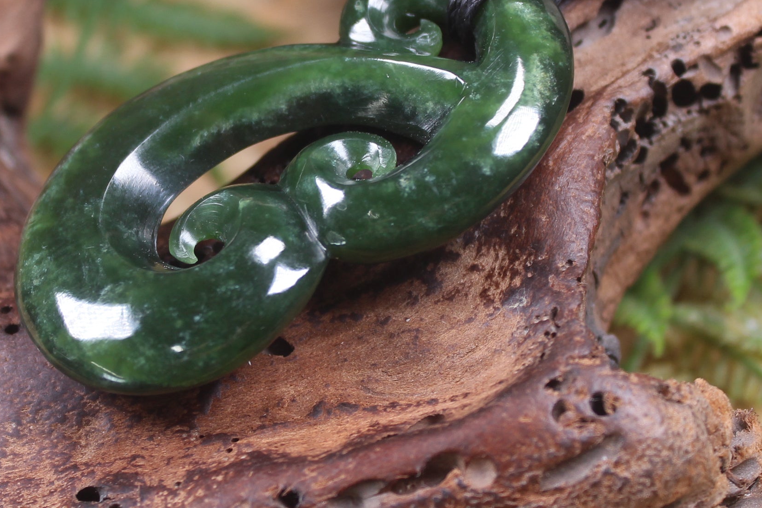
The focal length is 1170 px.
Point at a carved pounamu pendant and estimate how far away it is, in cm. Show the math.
Position in the image: (317, 190)
Edge pixels: (26, 324), (564, 24)
Apparent size = √((564 - 26)² + (324 - 24)²) = 616 px
Real size ≈ 5.0 cm
Distance = focal length · real size / apparent size = 1170 · 5.0 / 616 = 9.5 cm
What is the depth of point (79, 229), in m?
0.10
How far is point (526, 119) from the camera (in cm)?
9.4
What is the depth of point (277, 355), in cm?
10.0
